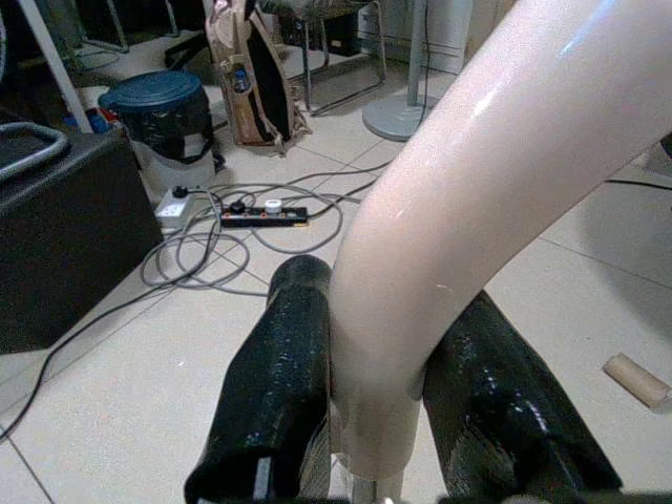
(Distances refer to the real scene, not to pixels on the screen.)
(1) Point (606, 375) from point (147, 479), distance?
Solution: 31.9 inches
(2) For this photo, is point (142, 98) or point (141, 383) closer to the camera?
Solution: point (141, 383)
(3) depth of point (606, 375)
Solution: 30.2 inches
